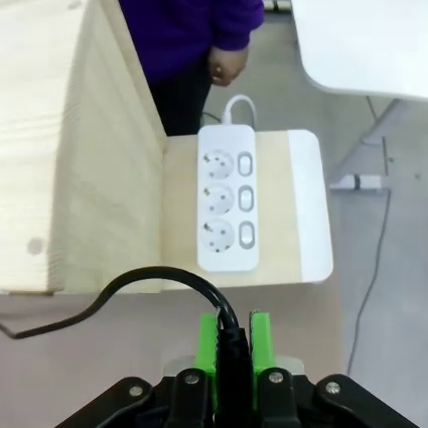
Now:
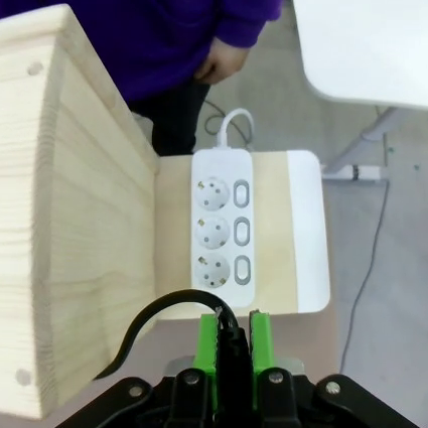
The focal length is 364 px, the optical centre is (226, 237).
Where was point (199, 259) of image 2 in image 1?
[205, 226]
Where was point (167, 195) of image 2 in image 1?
[175, 171]
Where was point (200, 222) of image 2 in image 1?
[206, 191]
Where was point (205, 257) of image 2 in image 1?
[211, 224]
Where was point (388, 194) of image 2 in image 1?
[390, 203]
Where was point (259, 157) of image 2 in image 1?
[261, 136]
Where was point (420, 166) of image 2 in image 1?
[421, 175]
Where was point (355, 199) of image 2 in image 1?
[358, 208]
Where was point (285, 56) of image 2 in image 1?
[287, 71]
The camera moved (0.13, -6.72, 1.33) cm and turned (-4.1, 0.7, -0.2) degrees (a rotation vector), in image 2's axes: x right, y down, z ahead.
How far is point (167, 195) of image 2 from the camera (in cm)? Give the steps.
Same point in image 1: (175, 171)
Lens distortion: small
Without the rotation = (175, 171) rotated by (4.1, -0.7, 0.2) degrees = (170, 143)
Shift in y = 143 - 195 = -52 px
Pixels from centre = 143 - 237 = -94 px
Depth = (focal length * move down - pixels from centre * move ahead) / shift = (364 * (-6.72) - (-94) * 1.33) / (-52) = (-2446.08 - (-125.02)) / (-52) = -2321.06 / (-52) = 44.6 cm
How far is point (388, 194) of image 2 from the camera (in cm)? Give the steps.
Same point in image 1: (390, 203)
Lens distortion: too large to triangulate
Depth by eye ~ 141.9 cm
